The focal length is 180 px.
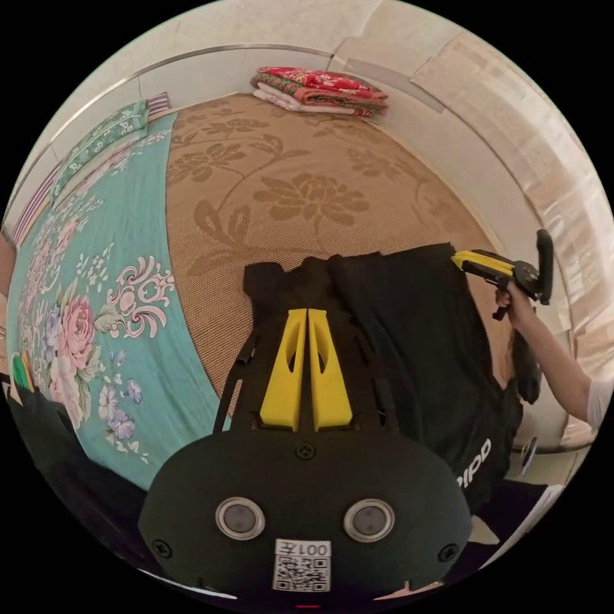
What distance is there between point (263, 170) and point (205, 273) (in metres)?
0.277

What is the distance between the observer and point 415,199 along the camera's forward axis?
407mm

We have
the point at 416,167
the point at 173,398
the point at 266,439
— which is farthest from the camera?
the point at 416,167

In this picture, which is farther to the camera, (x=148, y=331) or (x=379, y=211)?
(x=379, y=211)

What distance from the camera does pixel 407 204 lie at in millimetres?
385

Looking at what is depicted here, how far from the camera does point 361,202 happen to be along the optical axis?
1.131 feet

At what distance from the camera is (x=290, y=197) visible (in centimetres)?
30.9

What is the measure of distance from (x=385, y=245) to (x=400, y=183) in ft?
0.958

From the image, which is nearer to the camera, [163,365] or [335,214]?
[163,365]

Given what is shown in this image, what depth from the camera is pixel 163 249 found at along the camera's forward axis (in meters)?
0.223

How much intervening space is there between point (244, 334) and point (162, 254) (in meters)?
0.191

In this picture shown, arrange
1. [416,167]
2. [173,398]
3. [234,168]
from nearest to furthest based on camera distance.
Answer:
1. [173,398]
2. [234,168]
3. [416,167]

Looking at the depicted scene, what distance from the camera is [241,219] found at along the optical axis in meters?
0.274

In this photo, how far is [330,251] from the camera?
0.291 metres

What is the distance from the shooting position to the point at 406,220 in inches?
14.32

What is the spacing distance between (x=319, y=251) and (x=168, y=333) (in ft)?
0.855

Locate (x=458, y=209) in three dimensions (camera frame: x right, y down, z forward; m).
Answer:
(0.579, -0.403, 0.486)

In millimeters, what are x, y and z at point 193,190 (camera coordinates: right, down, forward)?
(-237, -247, 268)

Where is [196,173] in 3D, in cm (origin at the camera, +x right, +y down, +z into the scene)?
(-26.0, -31.7, 28.3)

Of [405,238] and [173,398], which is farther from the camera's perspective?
[405,238]

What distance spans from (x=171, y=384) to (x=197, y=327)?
0.284 feet

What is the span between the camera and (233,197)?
28.3 centimetres

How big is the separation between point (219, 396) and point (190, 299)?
0.137 metres
